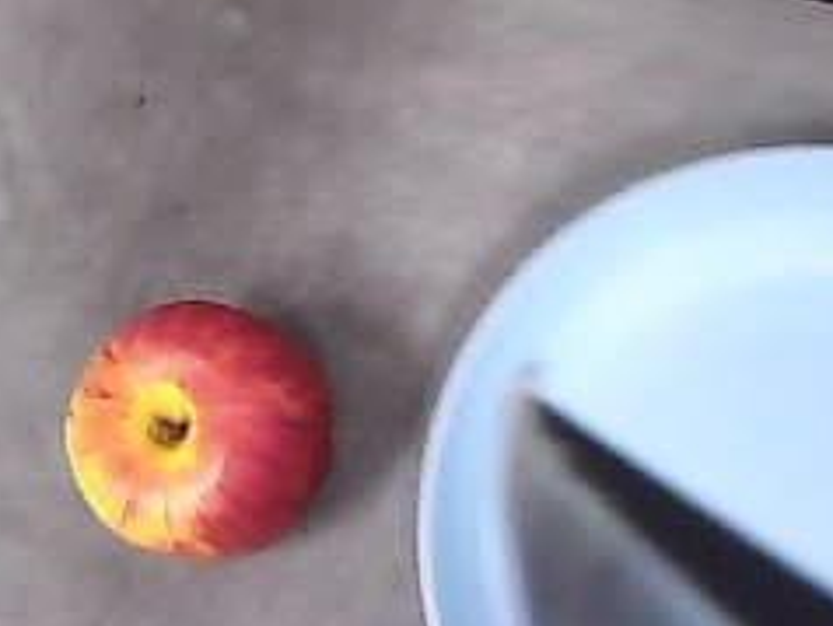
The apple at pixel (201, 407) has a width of seven centimetres.
